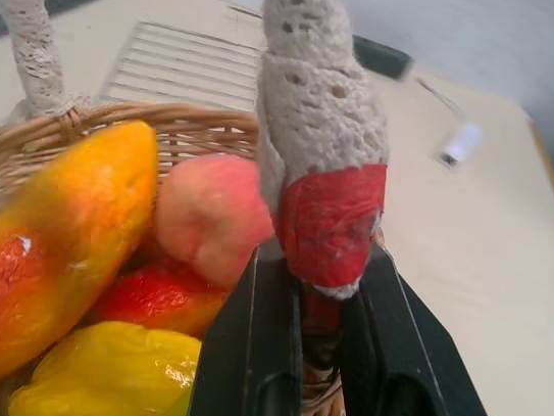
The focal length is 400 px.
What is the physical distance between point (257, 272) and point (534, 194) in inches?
18.67

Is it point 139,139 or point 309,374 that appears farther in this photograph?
point 139,139

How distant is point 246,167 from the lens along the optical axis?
19.1 centimetres

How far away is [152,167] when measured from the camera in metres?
0.191

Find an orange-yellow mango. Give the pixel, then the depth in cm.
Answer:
(52, 251), 15.1 cm

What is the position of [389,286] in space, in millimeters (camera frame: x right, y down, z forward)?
(19, 13, 68)

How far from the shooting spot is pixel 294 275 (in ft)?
0.220

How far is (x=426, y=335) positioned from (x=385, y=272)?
13mm

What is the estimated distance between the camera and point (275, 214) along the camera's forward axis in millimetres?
64

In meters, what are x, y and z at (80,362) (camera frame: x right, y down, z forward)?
(-0.071, 0.055, 0.144)

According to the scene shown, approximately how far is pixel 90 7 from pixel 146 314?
0.481 metres

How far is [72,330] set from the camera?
0.160m

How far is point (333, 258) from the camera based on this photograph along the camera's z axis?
0.062m

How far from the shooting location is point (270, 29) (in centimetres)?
6.0

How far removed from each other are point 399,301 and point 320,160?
1.06 inches

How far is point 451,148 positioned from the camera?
0.475 meters
